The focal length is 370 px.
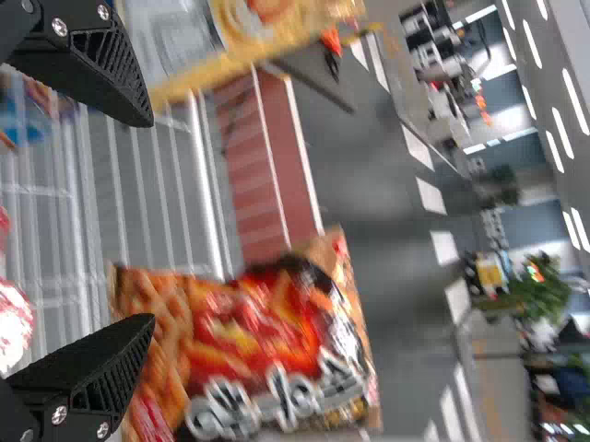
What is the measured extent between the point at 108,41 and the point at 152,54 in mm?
250

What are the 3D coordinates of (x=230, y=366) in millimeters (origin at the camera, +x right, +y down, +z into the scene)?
(-48, 105, 258)

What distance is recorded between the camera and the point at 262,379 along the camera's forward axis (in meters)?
0.257

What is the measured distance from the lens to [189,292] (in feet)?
0.944

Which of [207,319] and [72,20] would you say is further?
[207,319]

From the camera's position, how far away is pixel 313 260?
0.295 m

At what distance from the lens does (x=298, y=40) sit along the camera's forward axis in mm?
330

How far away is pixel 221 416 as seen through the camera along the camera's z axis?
0.827ft

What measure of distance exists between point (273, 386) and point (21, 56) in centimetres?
23.4

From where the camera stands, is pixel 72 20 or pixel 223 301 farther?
pixel 223 301

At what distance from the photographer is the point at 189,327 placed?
0.270m

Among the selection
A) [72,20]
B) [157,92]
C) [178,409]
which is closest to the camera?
[72,20]

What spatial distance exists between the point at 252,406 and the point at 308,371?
46 mm

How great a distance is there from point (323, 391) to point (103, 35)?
24.8 centimetres

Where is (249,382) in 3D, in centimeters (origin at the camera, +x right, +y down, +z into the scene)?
(-3.5, 11.6, 25.6)

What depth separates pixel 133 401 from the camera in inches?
10.28

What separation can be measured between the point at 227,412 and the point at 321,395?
0.067 metres

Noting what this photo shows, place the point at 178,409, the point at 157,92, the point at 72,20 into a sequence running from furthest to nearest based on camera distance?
the point at 157,92 → the point at 178,409 → the point at 72,20

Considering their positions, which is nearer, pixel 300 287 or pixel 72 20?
pixel 72 20

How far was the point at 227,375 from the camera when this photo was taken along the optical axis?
0.841ft

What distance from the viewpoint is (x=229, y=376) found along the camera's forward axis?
0.256 metres

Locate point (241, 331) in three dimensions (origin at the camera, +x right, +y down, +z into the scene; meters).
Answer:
(-0.042, 0.083, 0.266)

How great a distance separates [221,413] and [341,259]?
145 millimetres
